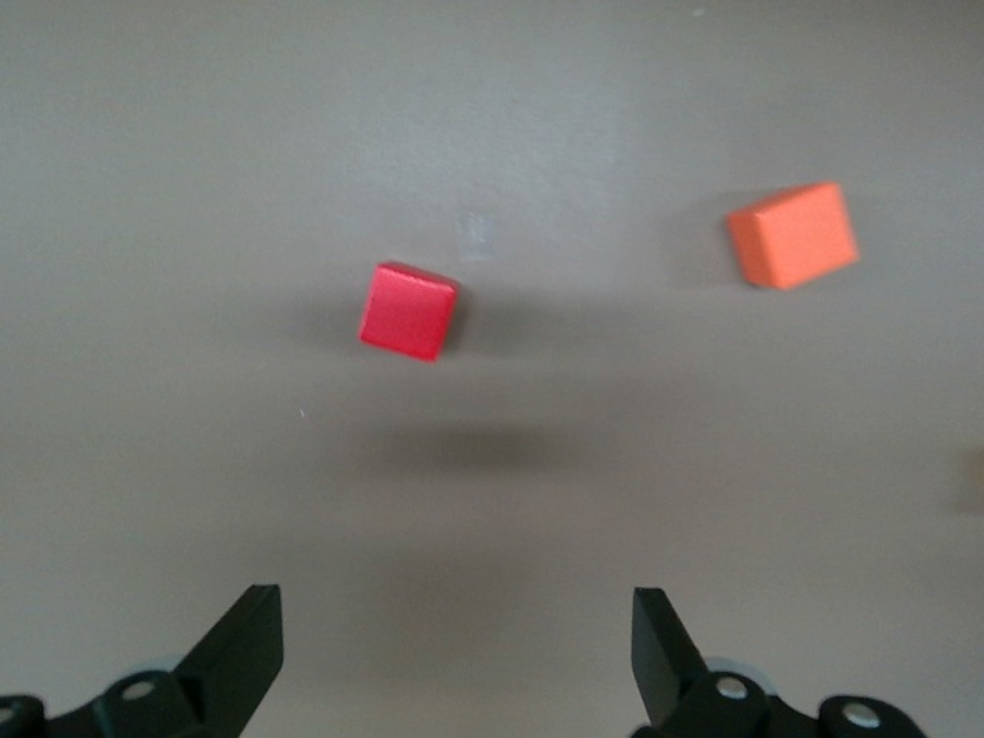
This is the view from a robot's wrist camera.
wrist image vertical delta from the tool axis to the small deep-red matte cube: Up 8 centimetres
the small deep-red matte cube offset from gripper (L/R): Left 4 centimetres
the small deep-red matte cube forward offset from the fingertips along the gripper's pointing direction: 21 centimetres
